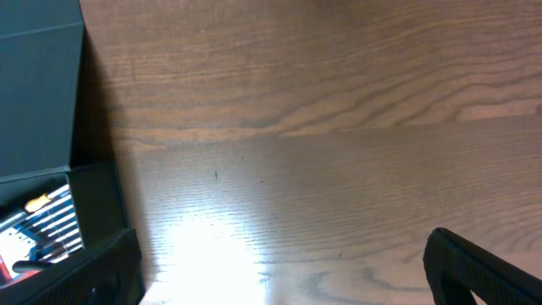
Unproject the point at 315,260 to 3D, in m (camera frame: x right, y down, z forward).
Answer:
(0.061, 0.142, 0.356)

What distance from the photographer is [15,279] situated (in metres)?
0.324

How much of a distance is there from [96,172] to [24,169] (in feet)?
0.198

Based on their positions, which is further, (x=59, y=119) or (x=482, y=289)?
(x=59, y=119)

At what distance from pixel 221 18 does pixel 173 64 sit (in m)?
0.080

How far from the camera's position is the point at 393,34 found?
332 millimetres

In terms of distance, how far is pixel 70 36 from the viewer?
0.324 meters

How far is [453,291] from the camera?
6.9cm

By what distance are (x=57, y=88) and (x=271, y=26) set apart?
25.6 centimetres

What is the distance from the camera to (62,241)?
0.326 meters

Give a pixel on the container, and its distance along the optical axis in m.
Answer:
(38, 93), 0.305 m

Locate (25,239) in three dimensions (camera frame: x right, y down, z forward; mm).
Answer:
(-287, 104, 322)

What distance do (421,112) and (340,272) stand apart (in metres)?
0.229

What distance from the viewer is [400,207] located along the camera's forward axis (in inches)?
13.85

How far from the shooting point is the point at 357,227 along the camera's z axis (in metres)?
0.353

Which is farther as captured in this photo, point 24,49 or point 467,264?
point 24,49

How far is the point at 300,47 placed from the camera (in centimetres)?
33.1

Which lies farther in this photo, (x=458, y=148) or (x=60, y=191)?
(x=458, y=148)
